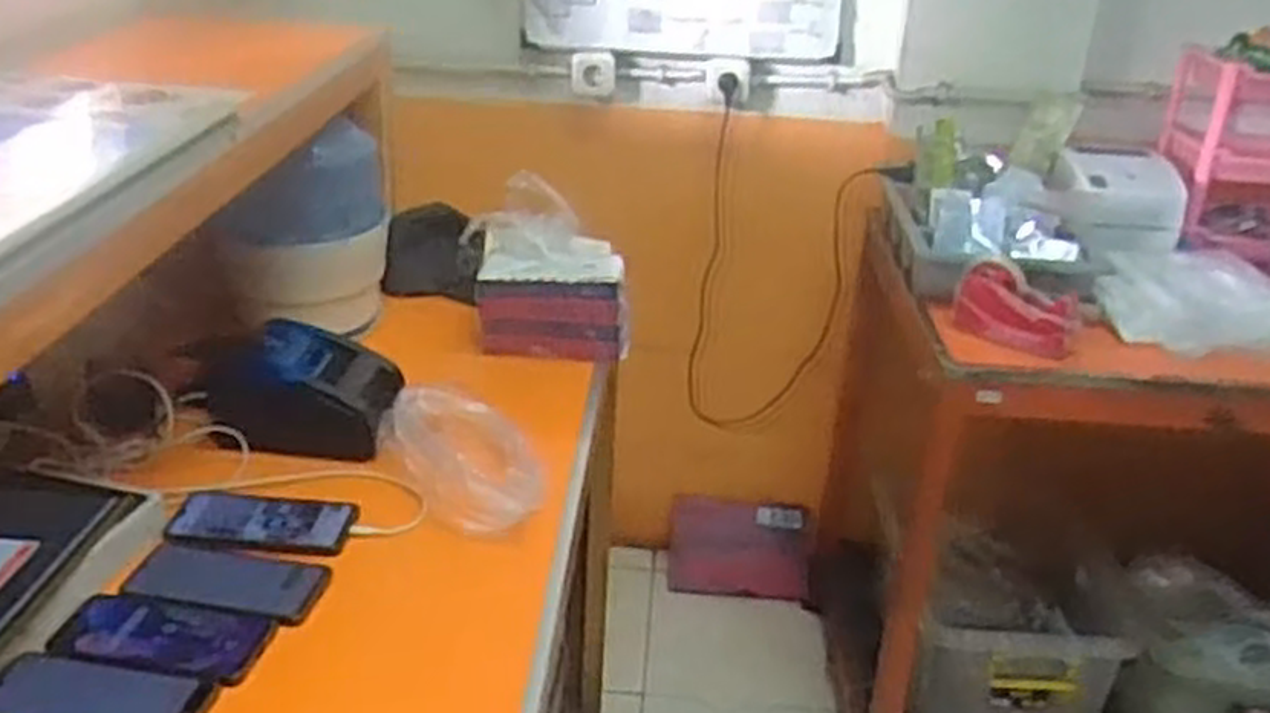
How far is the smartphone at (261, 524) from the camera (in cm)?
110.2
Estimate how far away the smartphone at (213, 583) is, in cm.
101.4
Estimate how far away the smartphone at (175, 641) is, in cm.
96.1
